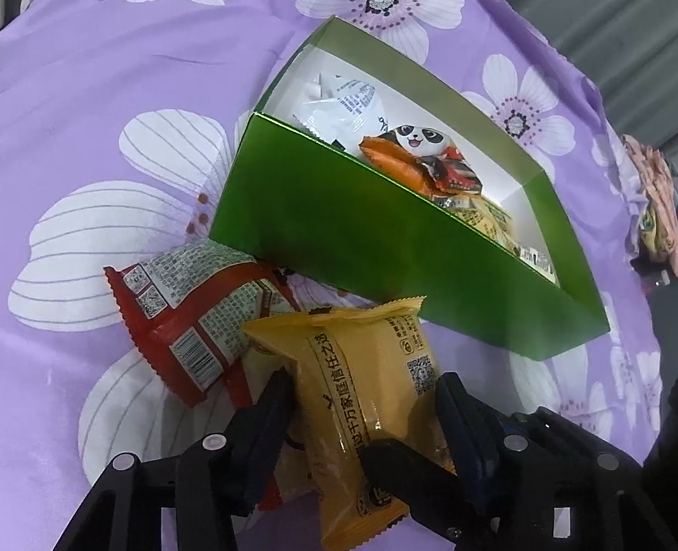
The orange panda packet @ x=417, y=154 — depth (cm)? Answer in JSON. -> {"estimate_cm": 19.2}
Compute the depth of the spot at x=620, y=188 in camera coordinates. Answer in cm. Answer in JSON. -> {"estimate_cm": 47.1}
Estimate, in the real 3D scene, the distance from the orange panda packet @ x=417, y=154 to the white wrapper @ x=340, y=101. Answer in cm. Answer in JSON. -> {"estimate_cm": 6.1}
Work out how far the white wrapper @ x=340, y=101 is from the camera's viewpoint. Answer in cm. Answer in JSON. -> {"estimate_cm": 19.0}
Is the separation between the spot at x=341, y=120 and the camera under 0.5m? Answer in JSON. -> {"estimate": true}
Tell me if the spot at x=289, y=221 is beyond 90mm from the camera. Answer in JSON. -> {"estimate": true}
